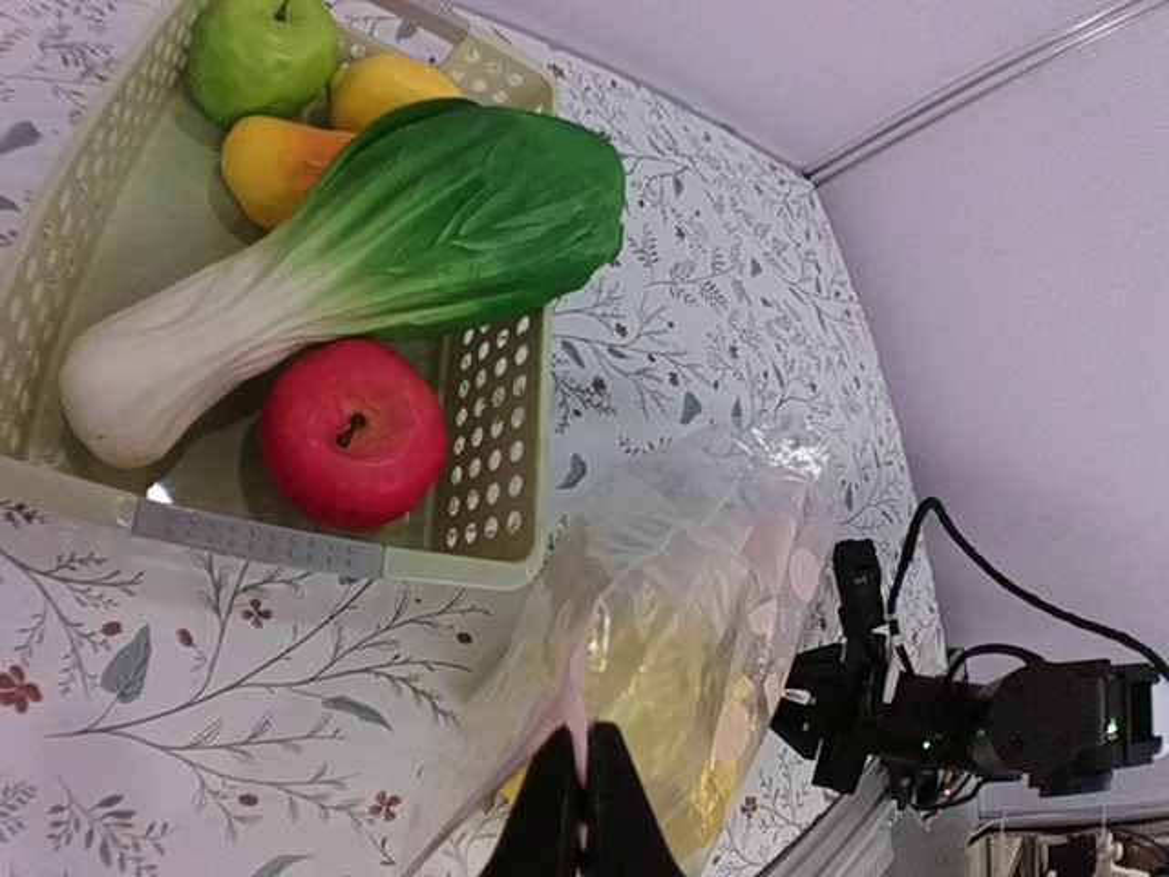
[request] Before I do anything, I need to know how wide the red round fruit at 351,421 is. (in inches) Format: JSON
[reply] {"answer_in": 2.7}
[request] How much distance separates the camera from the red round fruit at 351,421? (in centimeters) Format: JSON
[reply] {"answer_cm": 21.9}
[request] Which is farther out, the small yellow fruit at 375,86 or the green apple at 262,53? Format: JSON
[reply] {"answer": "small yellow fruit"}
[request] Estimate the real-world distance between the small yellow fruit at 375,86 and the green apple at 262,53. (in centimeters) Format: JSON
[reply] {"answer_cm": 6.6}
